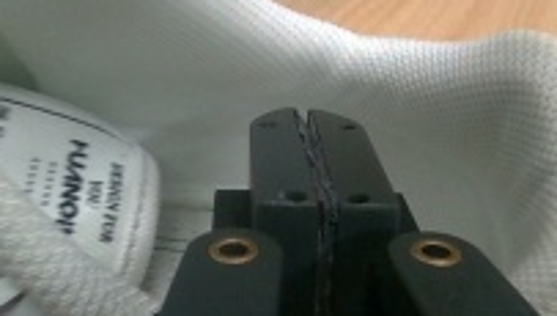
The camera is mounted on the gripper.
closer to camera: the point at (500, 20) or the point at (369, 273)?
Answer: the point at (369, 273)
The point at (297, 215) — depth? Roughly is fine. Say it as you would aloud.
Answer: eight centimetres
For the point at (193, 17) and the point at (396, 226), which is farther from the camera?
Answer: the point at (193, 17)
Please report the distance between the lens and the point at (234, 265). Roughly is fine. Say it as you would aloud.
Answer: seven centimetres
camera to the point at (498, 171) distance pls
Roughly is fine. Say it as you would aloud.
Answer: thirteen centimetres
The point at (193, 17) and the point at (234, 265): distance? Roughly is fine. Say it as you would aloud.
Answer: seven centimetres
